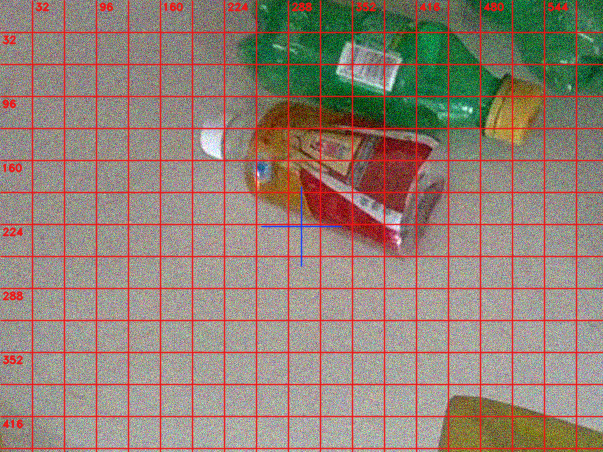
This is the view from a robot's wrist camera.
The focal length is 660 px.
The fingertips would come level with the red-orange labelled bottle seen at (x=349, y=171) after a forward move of 22.0 cm.
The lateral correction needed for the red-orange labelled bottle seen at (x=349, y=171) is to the right.
